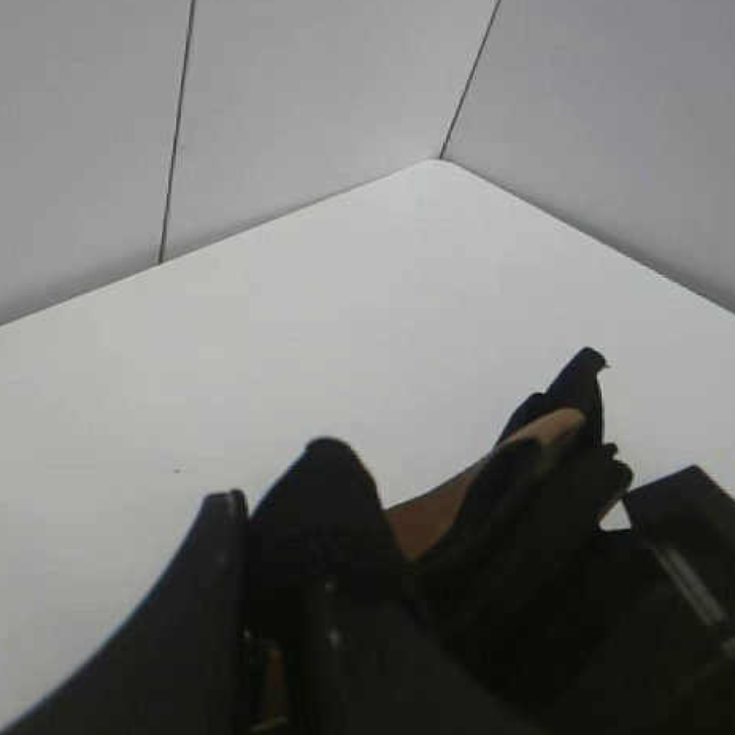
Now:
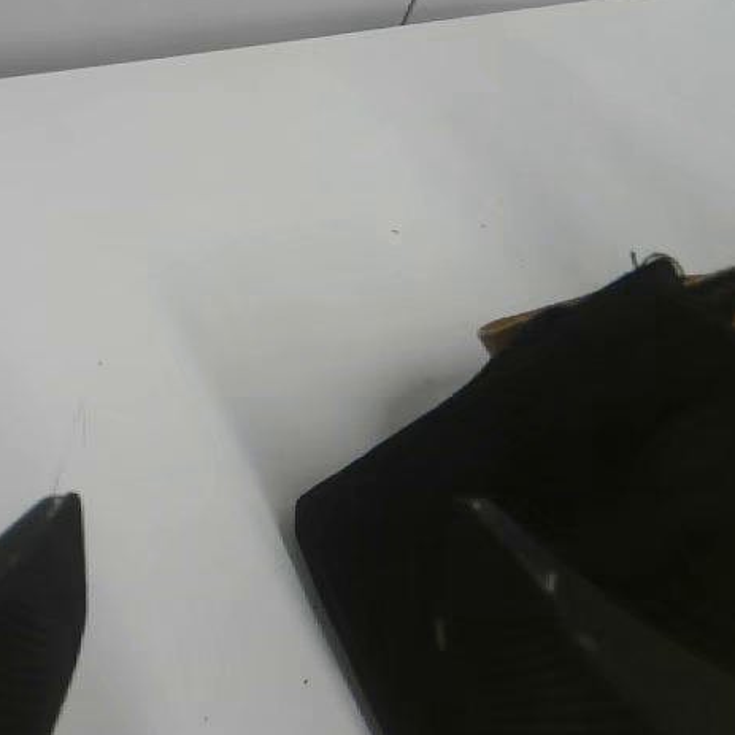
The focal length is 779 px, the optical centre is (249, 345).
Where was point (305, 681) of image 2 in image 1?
out of view
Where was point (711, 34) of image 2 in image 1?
[440, 209]
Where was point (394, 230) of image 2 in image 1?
[181, 473]
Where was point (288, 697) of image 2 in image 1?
out of view
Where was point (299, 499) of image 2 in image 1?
out of view
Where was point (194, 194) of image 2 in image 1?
out of view
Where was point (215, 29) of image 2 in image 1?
out of view
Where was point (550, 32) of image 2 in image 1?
[299, 244]
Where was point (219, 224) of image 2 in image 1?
[5, 518]
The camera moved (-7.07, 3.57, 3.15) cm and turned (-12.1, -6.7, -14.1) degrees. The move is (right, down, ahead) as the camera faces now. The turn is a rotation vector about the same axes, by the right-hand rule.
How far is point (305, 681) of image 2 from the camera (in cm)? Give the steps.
In image 1: out of view, so can't triangulate
Depth by eye ≈ 28.7 cm
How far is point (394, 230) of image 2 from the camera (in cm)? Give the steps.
In image 1: (181, 473)
Lens distortion: small
Corrected for the turn = (181, 473) rotated by (12.1, 6.7, 14.1) degrees = (263, 300)
Disparity in x = 263 - 394 = -131 px
Pixels from centre = 263 - 249 = 14 px
Depth = (focal length × move right - pixels from centre × move ahead) / disparity = (779 × (-7.07) - 14 × 3.15) / (-131) = (-5507.53 - 44.1) / (-131) = -5551.63 / (-131) = 42.4 cm
